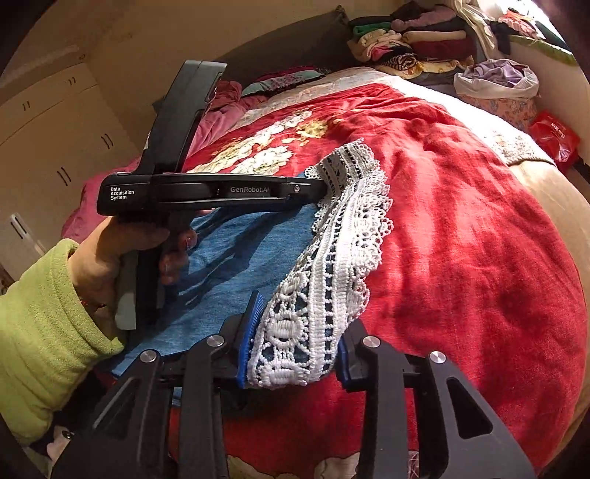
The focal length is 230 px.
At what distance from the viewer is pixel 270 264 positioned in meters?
0.168

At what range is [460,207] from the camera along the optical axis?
0.133 meters

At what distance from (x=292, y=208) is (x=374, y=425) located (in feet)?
0.570

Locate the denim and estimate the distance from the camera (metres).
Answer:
(240, 258), 0.187 metres

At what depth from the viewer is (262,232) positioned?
0.195m

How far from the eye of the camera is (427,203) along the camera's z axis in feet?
0.484

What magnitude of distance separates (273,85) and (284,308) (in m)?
1.783

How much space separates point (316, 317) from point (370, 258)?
0.136 ft

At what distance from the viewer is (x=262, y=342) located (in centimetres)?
8.6

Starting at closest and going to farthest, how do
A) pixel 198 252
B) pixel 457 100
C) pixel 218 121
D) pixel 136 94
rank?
pixel 198 252 < pixel 457 100 < pixel 218 121 < pixel 136 94

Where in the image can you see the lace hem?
(346, 228)

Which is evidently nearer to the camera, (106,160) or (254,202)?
(254,202)

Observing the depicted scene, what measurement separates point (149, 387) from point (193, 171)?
56.1cm

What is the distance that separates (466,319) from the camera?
0.091 metres

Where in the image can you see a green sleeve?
(44,331)

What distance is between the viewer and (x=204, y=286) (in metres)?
0.181

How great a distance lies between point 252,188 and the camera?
13.6 centimetres

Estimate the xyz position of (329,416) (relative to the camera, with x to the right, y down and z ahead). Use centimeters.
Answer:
(1.9, 8.9, 8.9)

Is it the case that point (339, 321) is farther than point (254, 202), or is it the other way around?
point (254, 202)

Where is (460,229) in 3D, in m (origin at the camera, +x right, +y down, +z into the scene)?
(0.114, -0.009, 0.124)
